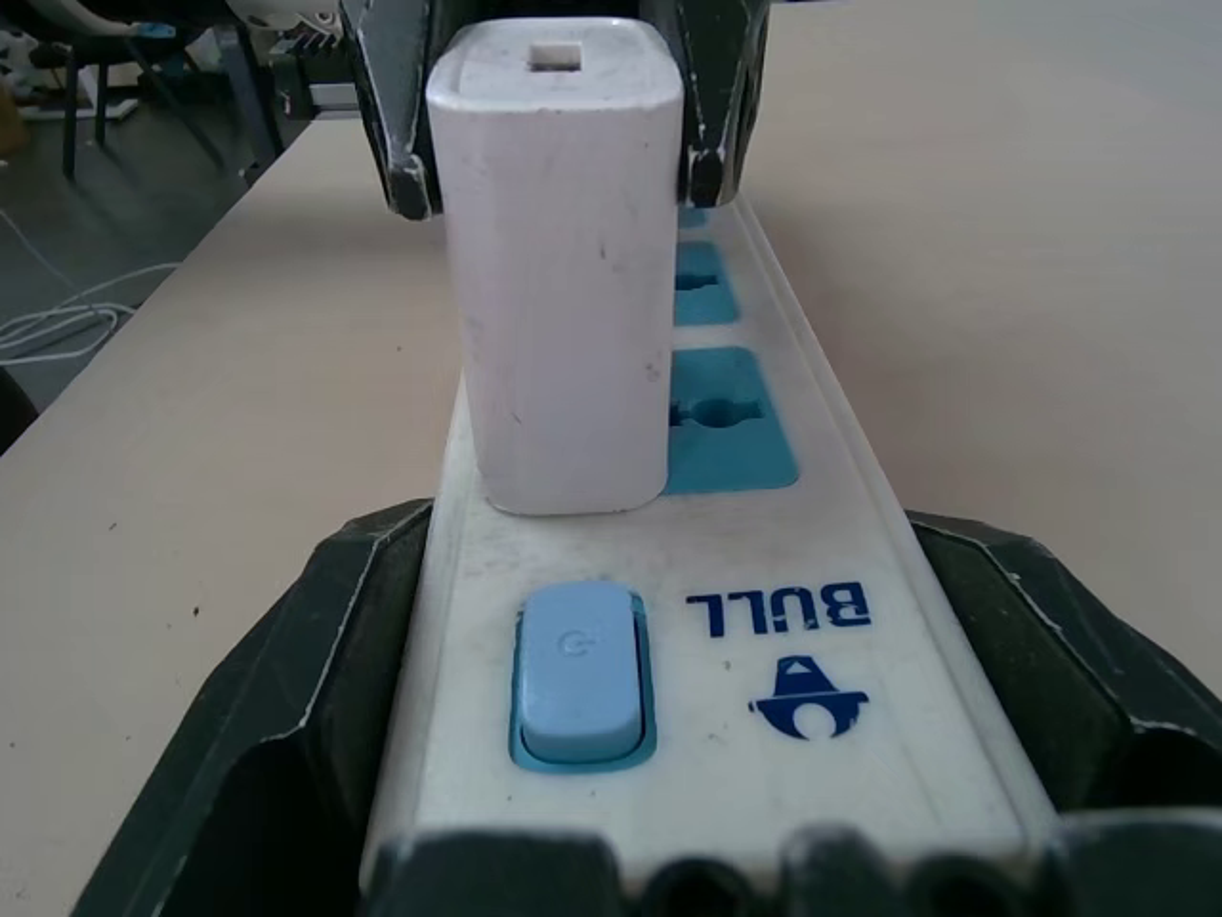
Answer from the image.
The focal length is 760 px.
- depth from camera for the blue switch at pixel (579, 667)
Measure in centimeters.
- That's 7.0 centimeters.
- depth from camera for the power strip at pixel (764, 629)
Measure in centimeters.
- That's 7.5 centimeters.
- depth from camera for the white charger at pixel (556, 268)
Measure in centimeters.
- That's 7.3 centimeters.
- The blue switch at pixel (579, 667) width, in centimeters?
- roughly 1.1 centimeters
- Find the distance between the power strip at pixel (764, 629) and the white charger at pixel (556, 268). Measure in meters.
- Just about 0.041 meters.
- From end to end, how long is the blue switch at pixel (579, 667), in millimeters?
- close to 17 millimeters
